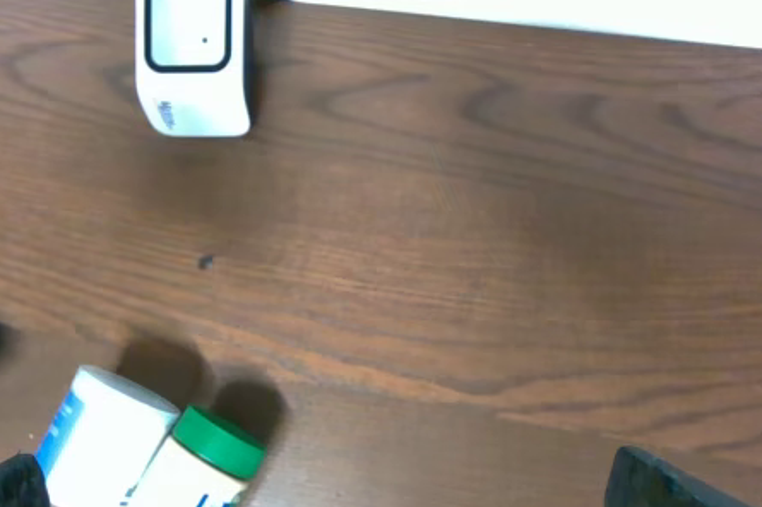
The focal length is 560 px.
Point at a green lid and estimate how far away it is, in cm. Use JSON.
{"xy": [206, 434], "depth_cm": 38.0}
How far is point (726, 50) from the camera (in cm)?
47.5
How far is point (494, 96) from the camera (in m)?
0.484
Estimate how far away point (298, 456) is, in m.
0.427
